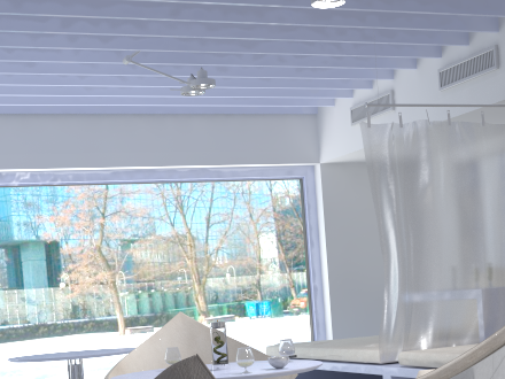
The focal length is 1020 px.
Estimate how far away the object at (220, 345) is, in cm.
398.9
